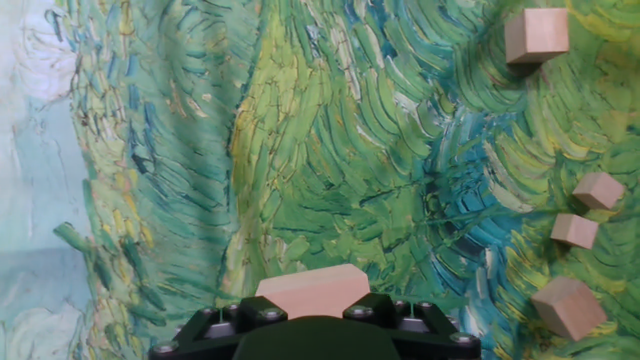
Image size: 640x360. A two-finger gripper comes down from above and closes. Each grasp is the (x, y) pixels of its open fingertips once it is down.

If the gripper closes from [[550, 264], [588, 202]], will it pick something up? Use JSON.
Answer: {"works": false, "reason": "blocked"}

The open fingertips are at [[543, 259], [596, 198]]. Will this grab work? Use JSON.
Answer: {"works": false, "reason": "blocked"}

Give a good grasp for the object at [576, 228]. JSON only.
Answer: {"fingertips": [[534, 209], [605, 247]]}

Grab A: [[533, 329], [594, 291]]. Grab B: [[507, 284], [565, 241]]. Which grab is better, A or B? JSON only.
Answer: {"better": "A", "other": "misses"}

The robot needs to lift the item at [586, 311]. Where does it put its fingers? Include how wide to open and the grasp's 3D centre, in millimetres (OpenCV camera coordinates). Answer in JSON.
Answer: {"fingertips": [[531, 325], [590, 285]], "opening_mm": 53, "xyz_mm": [171, 93, 326]}

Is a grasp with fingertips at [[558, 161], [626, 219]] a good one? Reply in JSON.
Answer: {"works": true}

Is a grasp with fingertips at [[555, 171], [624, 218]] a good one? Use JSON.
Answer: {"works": true}

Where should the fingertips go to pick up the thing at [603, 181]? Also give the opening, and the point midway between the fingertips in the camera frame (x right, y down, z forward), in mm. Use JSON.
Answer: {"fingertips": [[569, 174], [615, 206]], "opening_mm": 42, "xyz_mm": [199, 11, 335]}

